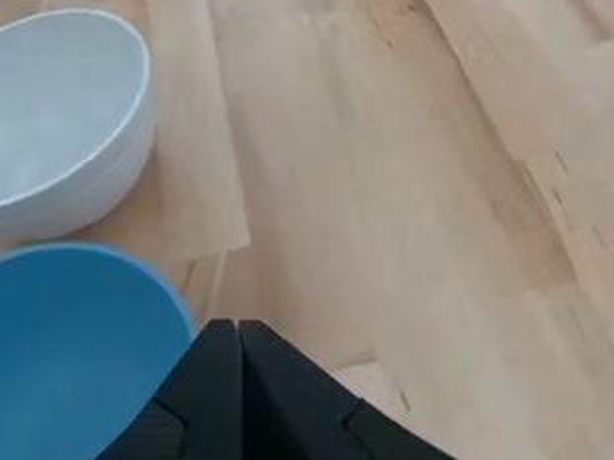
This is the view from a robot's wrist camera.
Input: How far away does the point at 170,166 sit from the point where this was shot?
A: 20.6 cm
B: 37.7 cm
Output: B
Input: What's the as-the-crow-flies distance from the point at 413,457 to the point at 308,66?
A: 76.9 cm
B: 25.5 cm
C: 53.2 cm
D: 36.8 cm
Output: D
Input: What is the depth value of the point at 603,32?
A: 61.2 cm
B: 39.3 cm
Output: B
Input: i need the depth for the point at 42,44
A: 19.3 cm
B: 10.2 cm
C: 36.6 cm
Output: C
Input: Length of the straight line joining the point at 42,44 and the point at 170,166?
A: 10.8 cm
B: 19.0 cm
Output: A
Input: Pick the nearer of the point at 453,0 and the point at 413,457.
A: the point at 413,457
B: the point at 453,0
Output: A
